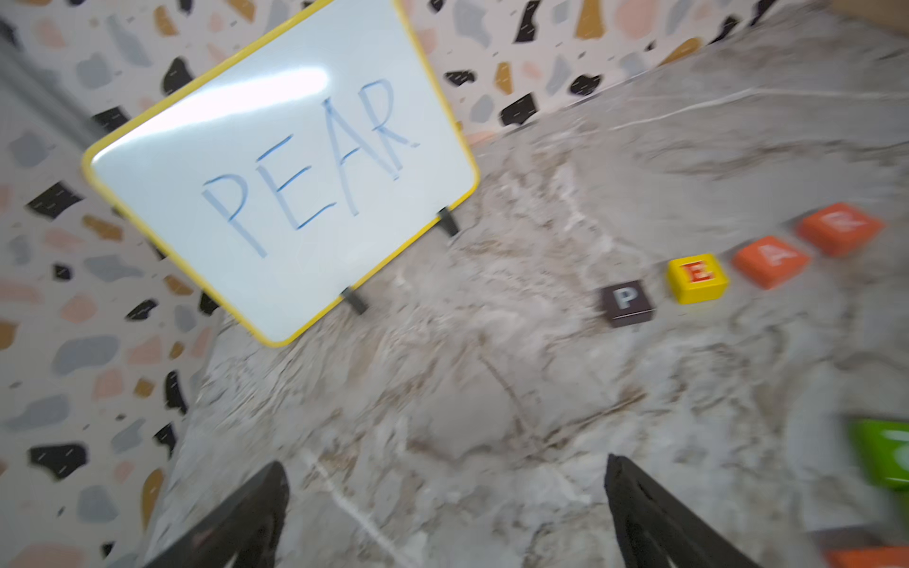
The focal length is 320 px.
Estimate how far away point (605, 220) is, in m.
0.321
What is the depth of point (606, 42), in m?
0.439
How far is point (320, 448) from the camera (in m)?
0.281
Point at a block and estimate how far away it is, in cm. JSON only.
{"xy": [699, 282], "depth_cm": 23.8}
